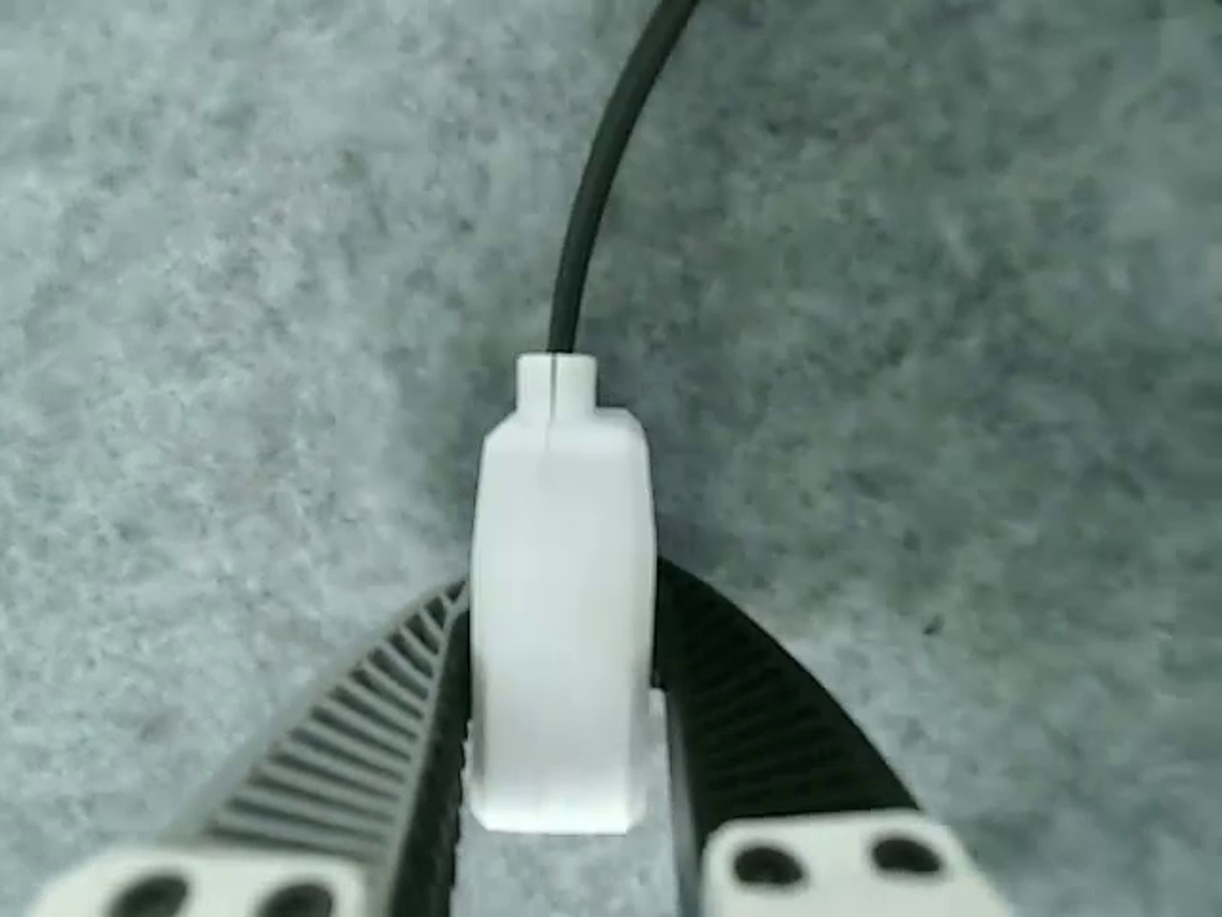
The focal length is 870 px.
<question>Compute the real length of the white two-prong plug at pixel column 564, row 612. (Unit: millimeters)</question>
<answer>close to 56mm</answer>
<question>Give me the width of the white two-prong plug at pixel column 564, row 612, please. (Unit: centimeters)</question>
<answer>Roughly 2.1cm.</answer>
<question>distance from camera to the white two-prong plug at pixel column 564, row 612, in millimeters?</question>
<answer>Approximately 100mm.</answer>
